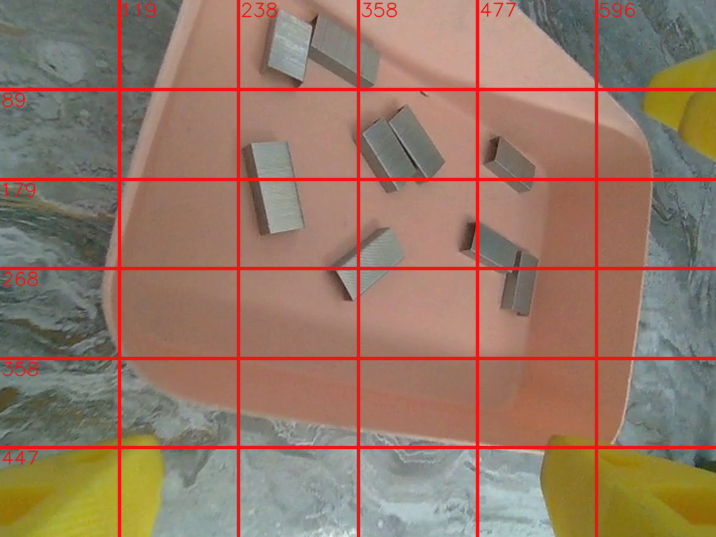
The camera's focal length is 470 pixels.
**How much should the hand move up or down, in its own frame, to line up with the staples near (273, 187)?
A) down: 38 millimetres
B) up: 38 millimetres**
B

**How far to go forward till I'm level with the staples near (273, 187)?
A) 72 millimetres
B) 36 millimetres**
A

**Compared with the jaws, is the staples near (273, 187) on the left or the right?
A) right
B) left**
B

